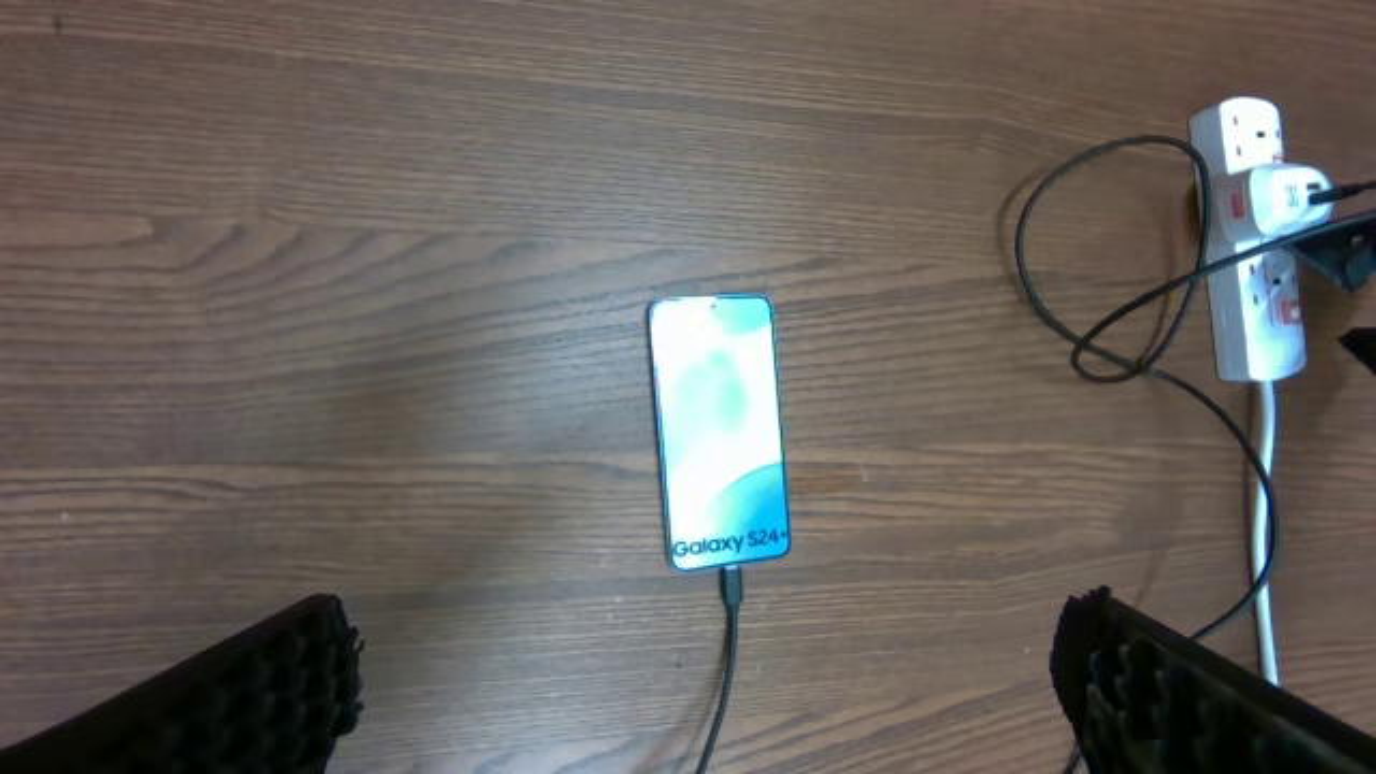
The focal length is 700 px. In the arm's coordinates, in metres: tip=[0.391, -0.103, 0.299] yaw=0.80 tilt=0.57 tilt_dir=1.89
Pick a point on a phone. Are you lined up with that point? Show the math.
Phone: pixel (723, 480)
Going straight down, the gripper lands at: (528, 470)
Offset right in the picture: about 0.110 m
Offset up in the picture: about -0.006 m
Picture right, in the arm's axes = (cos(yaw), sin(yaw)) = (cos(0.80), sin(0.80)) = (0.697, 0.717)
Picture up, in the arm's axes = (-sin(yaw), cos(yaw)) = (-0.717, 0.697)
Move = offset right * picture right + offset up * picture up = 0.110 * (0.697, 0.717) + (-0.006) * (-0.717, 0.697) = (0.081, 0.075) m
Goal = tip + move = (0.391, -0.103) + (0.081, 0.075) = (0.472, -0.028) m
Length of the move = sqrt(0.081^2 + 0.075^2) = 0.110 m
Lined up (within 0.02 m)? 0.110 >= 0.02, so no
